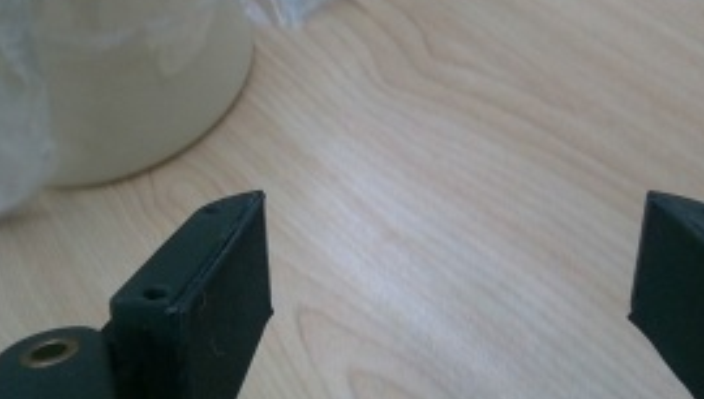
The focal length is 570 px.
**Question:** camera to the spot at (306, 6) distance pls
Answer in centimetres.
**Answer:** 27.4

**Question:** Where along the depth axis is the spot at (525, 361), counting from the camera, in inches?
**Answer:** 6.8

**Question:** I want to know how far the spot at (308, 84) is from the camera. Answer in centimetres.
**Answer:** 25.0

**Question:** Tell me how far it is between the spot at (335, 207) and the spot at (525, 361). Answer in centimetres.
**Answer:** 8.7

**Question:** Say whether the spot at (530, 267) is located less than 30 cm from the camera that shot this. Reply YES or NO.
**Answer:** YES

